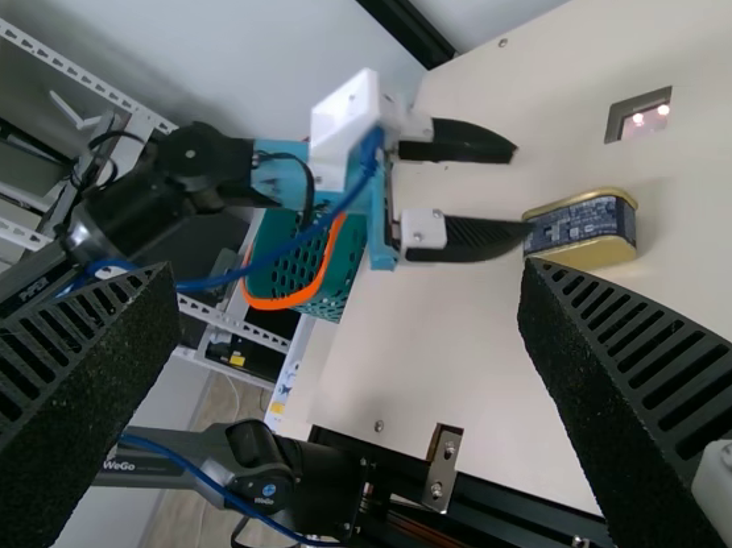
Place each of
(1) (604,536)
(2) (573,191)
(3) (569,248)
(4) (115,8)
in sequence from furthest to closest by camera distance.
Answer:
(4) (115,8) → (2) (573,191) → (3) (569,248) → (1) (604,536)

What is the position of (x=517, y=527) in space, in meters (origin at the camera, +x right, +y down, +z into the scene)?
(0.130, 0.218, 0.435)

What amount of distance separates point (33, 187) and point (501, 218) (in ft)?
3.960

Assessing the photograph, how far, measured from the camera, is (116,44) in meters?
1.210

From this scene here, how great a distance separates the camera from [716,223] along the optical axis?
40.7 cm

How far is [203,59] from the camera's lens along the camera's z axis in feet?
3.804

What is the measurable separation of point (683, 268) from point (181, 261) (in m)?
1.155

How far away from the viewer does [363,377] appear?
2.194 ft

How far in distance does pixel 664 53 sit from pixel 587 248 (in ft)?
0.805

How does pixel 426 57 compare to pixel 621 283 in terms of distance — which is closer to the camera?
pixel 621 283

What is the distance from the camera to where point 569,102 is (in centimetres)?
59.2

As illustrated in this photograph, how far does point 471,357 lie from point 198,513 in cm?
232.3

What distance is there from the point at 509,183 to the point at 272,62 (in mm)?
689

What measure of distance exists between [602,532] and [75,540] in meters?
2.886

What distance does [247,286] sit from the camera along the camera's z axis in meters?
0.918

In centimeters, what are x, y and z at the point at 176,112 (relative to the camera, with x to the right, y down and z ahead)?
(-52.0, -44.3, 143.5)

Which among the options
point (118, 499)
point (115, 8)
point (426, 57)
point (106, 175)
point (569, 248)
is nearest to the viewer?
point (569, 248)

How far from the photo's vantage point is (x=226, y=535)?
2.172 meters

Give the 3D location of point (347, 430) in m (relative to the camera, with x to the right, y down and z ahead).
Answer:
(-0.023, 0.195, 0.644)

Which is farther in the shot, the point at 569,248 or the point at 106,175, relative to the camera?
the point at 106,175

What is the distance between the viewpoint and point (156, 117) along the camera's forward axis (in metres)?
1.259

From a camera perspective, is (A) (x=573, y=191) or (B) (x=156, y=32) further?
(B) (x=156, y=32)

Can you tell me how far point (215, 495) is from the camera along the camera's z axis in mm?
479
